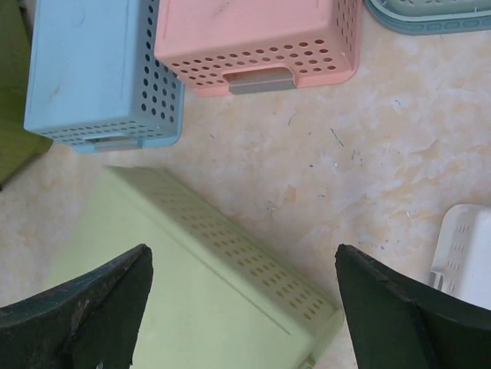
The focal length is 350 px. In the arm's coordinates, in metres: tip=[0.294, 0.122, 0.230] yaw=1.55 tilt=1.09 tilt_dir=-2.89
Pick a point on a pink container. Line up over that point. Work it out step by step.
Pink container: at (226, 40)
Spot straight below the gripper: (346, 255)
Offset right in the picture ≈ -0.087 m
Offset up in the picture ≈ 0.201 m
Picture right, in the arm's axes = (cos(yaw), sin(yaw)) = (cos(1.55), sin(1.55)) = (0.021, 1.000)
Picture up, in the arm's axes = (-sin(yaw), cos(yaw)) = (-1.000, 0.021)
Move = offset right · picture right + offset up · picture up = -0.087 · (0.021, 1.000) + 0.201 · (-1.000, 0.021) = (-0.203, -0.083) m
Goal = tip + move = (0.294, 0.122) + (-0.203, -0.083) = (0.091, 0.039) m
Length of the move = √((-0.203)² + (-0.083)²) = 0.219 m
Lined up before moving (within 0.02 m)? 0.219 ≥ 0.02, so no
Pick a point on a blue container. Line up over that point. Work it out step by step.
Blue container: at (100, 94)
Spot straight below the gripper: (346, 255)
Offset right in the picture ≈ -0.253 m
Offset up in the picture ≈ 0.180 m
Picture right, in the arm's axes = (cos(yaw), sin(yaw)) = (cos(1.55), sin(1.55)) = (0.021, 1.000)
Picture up, in the arm's axes = (-sin(yaw), cos(yaw)) = (-1.000, 0.021)
Move = offset right · picture right + offset up · picture up = -0.253 · (0.021, 1.000) + 0.180 · (-1.000, 0.021) = (-0.185, -0.249) m
Goal = tip + move = (0.294, 0.122) + (-0.185, -0.249) = (0.109, -0.127) m
Length of the move = √((-0.185)² + (-0.249)²) = 0.310 m
Lined up before moving (within 0.02 m)? 0.310 ≥ 0.02, so no
